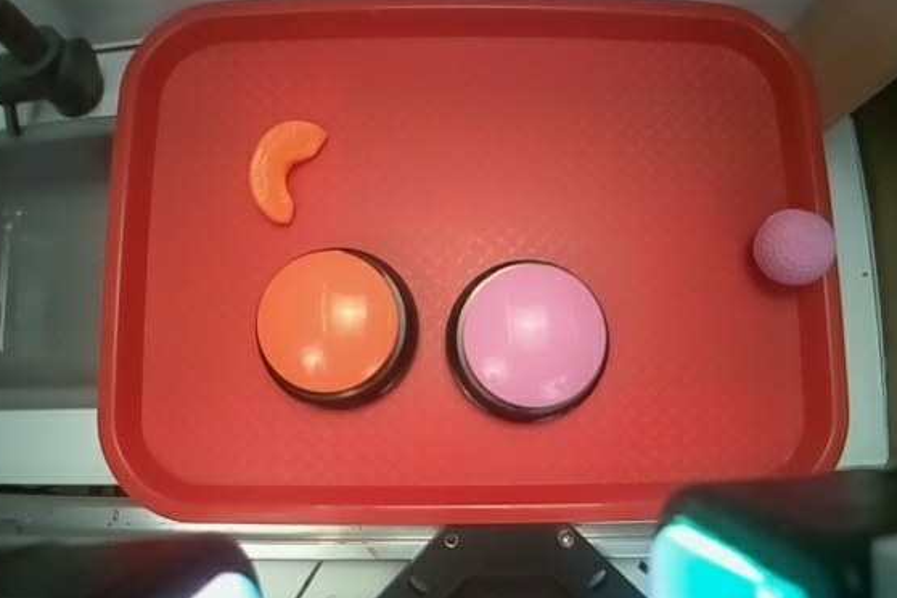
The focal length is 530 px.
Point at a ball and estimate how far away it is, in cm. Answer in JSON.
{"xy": [794, 246], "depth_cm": 28.4}
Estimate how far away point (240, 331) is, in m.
0.312
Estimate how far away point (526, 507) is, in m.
0.286
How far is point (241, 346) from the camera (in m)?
0.311
